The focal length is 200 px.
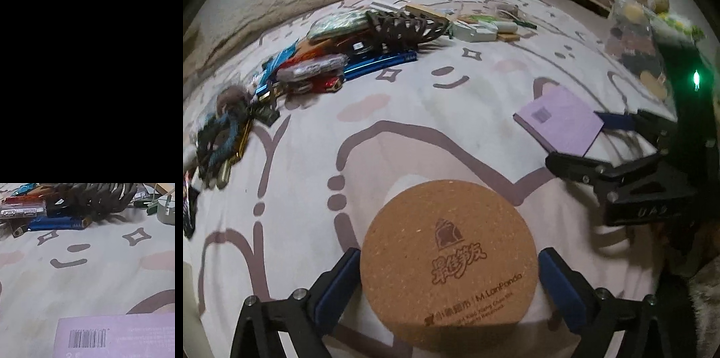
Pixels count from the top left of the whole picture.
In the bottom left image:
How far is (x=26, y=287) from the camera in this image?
6.73 inches

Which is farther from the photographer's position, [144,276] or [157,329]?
[144,276]

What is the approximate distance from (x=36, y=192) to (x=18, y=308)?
0.225 m

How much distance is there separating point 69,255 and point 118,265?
50mm

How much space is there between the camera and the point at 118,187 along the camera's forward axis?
0.733ft

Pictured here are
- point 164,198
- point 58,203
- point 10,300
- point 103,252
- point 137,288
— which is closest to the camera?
point 137,288

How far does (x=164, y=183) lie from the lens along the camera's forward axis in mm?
262

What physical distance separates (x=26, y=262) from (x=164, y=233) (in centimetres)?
14.0

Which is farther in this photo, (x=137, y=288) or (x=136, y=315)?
(x=137, y=288)

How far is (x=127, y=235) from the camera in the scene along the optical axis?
0.659 feet

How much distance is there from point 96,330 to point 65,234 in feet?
0.458

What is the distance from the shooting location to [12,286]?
179 millimetres

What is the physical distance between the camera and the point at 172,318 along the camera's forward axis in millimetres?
109

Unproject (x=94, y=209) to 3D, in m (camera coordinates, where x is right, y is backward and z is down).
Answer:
(0.006, -0.236, -0.073)

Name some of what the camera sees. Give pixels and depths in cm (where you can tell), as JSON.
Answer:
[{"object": "patterned bedspread", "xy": [100, 278], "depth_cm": 15.8}, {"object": "dark coiled cord", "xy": [97, 189]}, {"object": "blue bar", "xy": [57, 224], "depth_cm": 24.6}]

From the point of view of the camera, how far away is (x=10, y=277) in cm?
19.0

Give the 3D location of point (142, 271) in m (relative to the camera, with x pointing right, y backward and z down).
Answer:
(0.043, -0.155, 0.000)

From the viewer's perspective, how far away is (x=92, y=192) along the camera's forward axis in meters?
0.220
